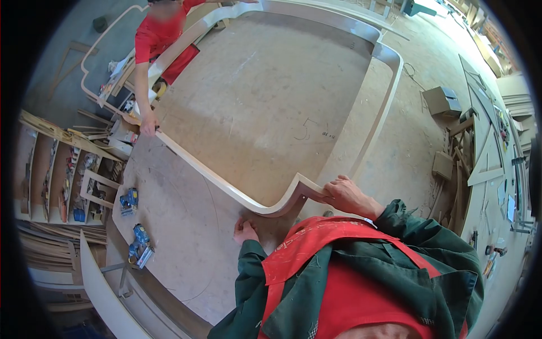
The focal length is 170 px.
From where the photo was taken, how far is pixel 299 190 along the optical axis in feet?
2.091

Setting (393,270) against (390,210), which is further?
(390,210)

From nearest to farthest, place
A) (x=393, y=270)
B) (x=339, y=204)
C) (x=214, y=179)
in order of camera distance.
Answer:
(x=393, y=270)
(x=339, y=204)
(x=214, y=179)

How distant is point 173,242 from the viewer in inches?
25.86

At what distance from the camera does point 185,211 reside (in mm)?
675

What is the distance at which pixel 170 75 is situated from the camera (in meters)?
1.059

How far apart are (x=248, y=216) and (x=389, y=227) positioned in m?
0.478

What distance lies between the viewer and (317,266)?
234 mm

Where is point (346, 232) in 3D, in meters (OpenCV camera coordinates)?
(0.139, 0.112, 0.319)

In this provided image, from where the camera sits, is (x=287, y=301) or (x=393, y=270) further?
(x=287, y=301)

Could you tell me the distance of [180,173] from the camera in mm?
703

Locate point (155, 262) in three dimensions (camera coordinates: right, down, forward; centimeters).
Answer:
(-62.1, 43.5, 64.3)

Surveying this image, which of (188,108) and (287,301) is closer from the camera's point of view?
(287,301)

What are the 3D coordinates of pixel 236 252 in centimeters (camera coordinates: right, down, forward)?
(-16.1, 29.5, 62.1)

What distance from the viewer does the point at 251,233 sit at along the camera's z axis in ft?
1.810

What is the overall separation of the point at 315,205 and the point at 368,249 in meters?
1.148

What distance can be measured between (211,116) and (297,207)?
1.826 ft

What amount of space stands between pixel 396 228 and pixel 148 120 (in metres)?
0.965

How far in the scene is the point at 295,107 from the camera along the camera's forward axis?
69.8 centimetres

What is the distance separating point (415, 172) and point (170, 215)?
2.013 meters

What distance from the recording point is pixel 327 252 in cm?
26.8

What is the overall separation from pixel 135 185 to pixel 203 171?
22.16 inches

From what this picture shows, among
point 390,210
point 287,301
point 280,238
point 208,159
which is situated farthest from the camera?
point 208,159
